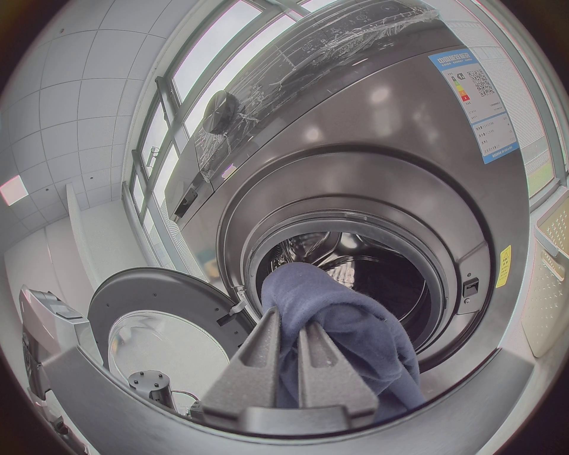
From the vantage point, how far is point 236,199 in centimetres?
21.3

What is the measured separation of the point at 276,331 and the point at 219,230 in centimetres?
22.5

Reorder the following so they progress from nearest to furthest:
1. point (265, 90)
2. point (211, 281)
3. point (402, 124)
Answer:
point (402, 124) < point (265, 90) < point (211, 281)

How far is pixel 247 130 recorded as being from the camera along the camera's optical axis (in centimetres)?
15.8

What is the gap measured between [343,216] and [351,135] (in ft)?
0.261

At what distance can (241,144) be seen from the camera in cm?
16.9

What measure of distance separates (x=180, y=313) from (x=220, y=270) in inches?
4.78

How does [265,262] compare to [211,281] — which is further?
[211,281]

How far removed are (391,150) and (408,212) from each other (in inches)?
2.43

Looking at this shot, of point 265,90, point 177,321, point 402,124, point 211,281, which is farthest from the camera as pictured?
point 211,281

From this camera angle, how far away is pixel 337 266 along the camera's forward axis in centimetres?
49.1

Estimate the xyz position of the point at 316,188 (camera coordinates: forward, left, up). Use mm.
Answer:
(162, -34, 41)

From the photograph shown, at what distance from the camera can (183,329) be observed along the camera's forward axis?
22.7 centimetres

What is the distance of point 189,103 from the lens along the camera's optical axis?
44.46 inches

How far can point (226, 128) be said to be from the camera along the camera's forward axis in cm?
16.7

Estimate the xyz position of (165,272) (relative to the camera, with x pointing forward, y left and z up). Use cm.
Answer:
(25.2, 24.0, -9.2)

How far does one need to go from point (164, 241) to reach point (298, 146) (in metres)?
2.803

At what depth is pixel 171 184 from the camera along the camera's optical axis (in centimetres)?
29.3

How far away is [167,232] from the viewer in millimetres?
2136

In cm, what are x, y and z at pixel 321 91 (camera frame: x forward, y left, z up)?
(11.3, -3.4, 12.6)

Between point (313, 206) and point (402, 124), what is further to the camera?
point (313, 206)

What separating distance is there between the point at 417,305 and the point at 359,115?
12.30 inches

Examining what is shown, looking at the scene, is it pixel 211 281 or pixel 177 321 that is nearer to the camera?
pixel 177 321
